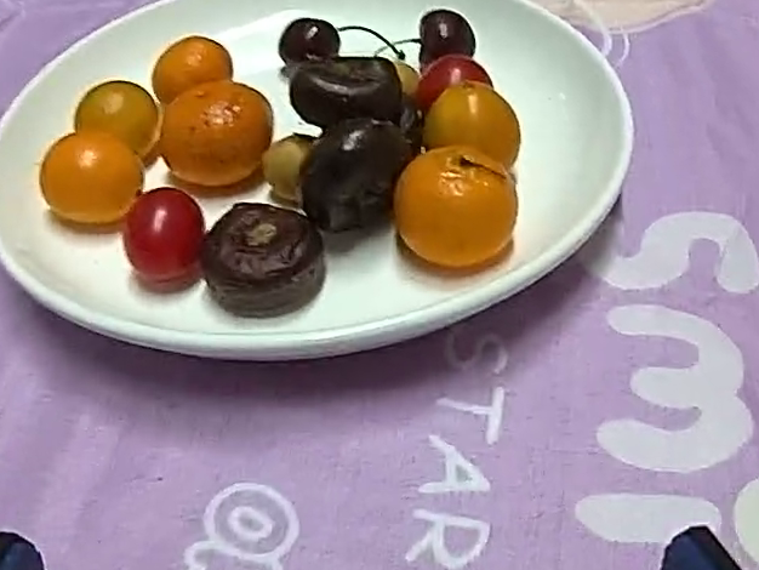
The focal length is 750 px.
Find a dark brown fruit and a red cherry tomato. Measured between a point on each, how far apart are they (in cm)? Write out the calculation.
Dark brown fruit: pixel (263, 264), depth ≈ 22.9 cm
Red cherry tomato: pixel (163, 221), depth ≈ 23.8 cm
Difference across the image ≈ 3.8 cm
Depth difference = 23.8 − 22.9 = 0.9 cm
Straight-line distance = √(difference across the image² + depth difference²) = √(3.8² + 0.9²) = 3.9 cm
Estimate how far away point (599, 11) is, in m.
0.38
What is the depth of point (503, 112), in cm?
25.4
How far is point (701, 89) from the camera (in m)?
0.32
